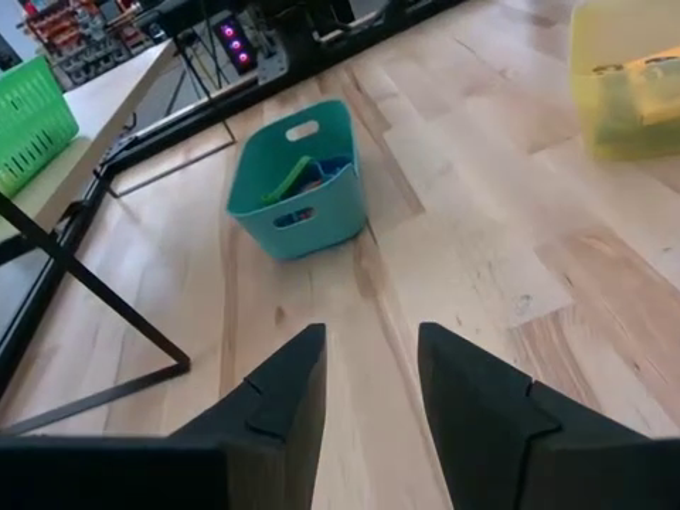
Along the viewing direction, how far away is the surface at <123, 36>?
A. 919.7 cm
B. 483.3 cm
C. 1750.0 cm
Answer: B
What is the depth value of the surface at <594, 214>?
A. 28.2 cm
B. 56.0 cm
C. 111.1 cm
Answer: A
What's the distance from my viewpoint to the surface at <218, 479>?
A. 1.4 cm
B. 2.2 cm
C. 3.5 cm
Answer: C
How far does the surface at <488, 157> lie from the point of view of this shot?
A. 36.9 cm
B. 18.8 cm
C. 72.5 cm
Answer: A
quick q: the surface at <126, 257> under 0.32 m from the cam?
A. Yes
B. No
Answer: B
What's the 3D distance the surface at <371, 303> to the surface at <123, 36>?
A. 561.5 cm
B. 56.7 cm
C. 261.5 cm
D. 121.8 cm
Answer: A
